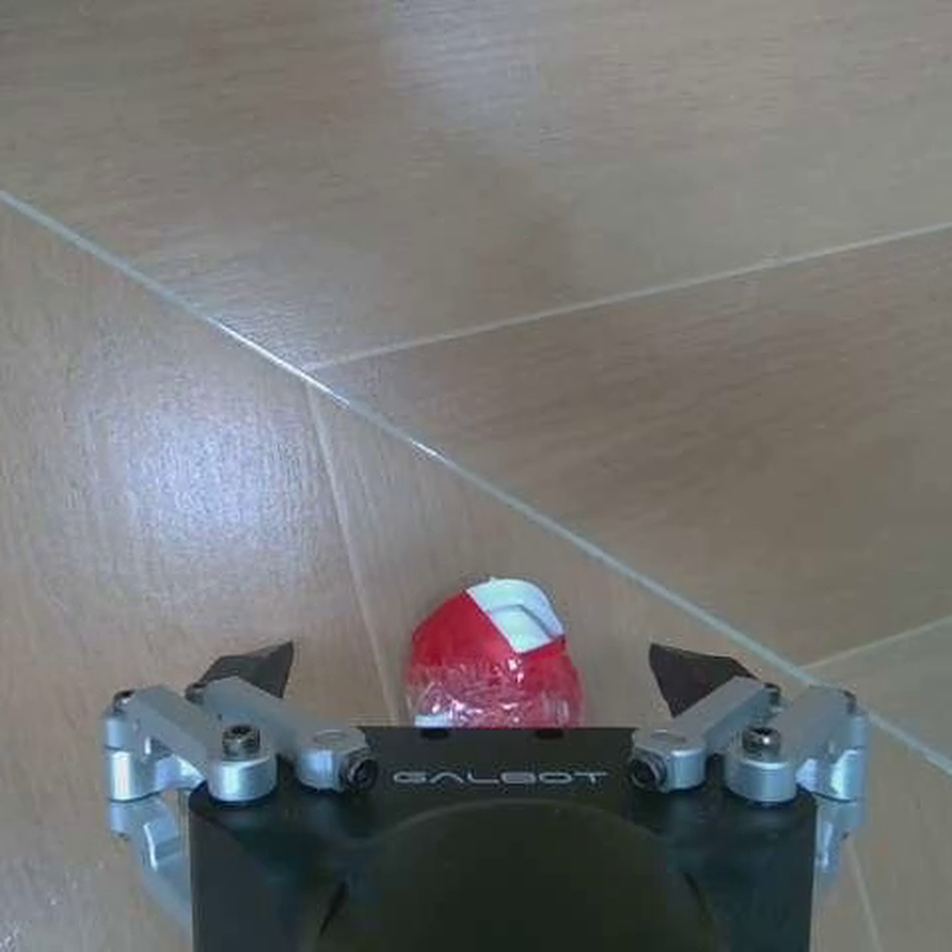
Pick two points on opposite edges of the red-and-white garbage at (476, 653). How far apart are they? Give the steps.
True size ≈ 4.7 cm
Edge pixels: (411, 653), (570, 653)
Size in the image = 570 - 411 = 159 px
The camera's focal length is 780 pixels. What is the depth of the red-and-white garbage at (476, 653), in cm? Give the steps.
Distance = focal length * true size / size in the image = 780 * 4.7 / 159 = 23.1 cm
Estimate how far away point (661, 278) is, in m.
0.27
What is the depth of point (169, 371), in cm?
24.6
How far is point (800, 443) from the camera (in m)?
0.28
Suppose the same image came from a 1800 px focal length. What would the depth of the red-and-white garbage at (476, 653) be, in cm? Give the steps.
Distance = focal length * true size / size in the image = 1800 * 4.7 / 159 = 53.2 cm
